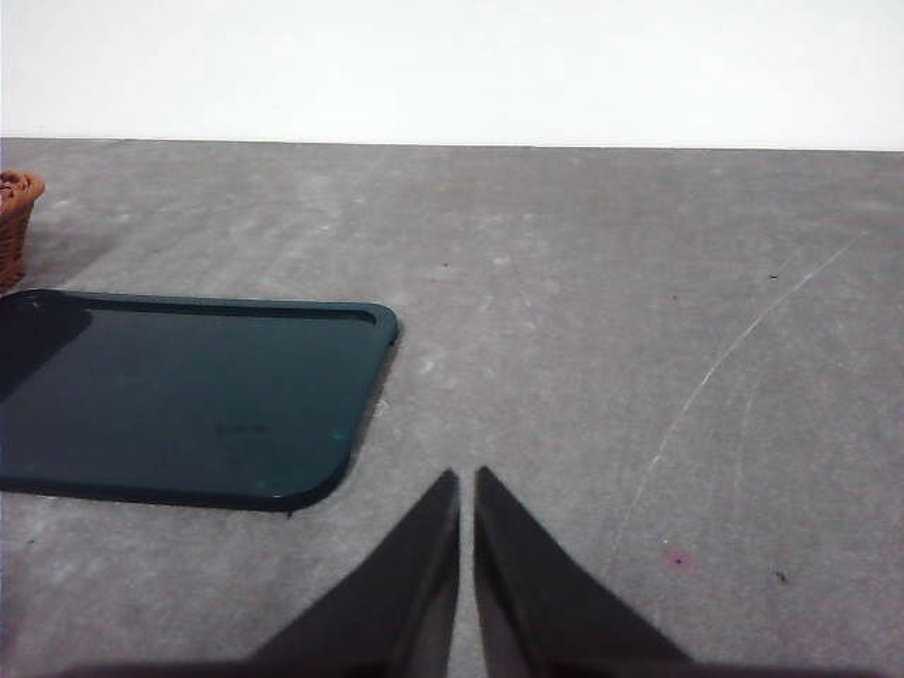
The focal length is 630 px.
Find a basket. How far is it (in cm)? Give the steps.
Location: (16, 218)
Endpoints: (22, 171), (22, 280)
Apparent size = 280 − 171 = 109 px
True size ≈ 7.7 cm
Distance = focal length × true size ÷ apparent size = 630 × 7.7 ÷ 109 = 44.5 cm
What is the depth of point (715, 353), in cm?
36.0
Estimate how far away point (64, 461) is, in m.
0.294
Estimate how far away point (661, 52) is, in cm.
63.1
